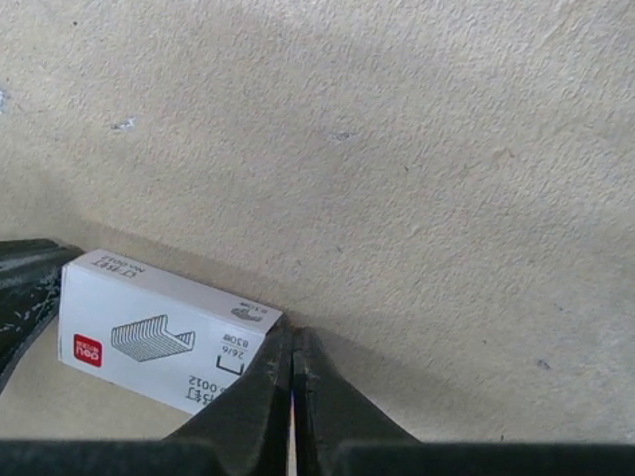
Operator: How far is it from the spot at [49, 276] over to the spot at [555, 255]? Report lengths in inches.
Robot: about 4.7 in
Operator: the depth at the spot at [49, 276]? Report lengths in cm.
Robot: about 14.3 cm
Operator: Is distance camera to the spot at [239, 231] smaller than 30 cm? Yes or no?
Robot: yes
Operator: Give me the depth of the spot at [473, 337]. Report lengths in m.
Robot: about 0.140 m
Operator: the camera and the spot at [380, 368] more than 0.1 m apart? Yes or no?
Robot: yes
